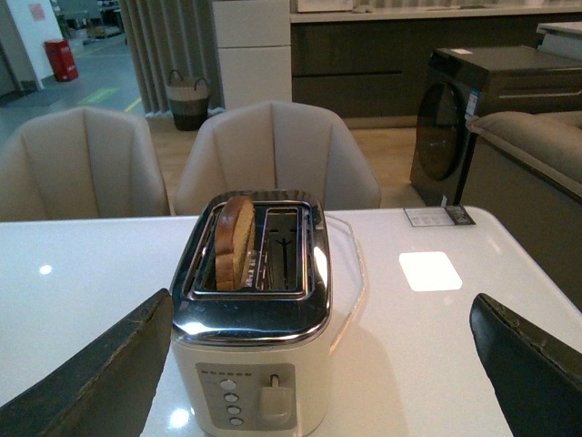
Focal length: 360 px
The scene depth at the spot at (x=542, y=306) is 558 millimeters.
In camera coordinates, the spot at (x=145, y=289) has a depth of 602 millimeters.
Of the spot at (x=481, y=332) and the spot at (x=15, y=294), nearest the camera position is the spot at (x=481, y=332).
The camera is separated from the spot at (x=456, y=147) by 1794 millimeters.
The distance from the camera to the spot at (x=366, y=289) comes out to 587 millimeters.
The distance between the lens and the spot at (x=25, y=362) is 486 millimeters.
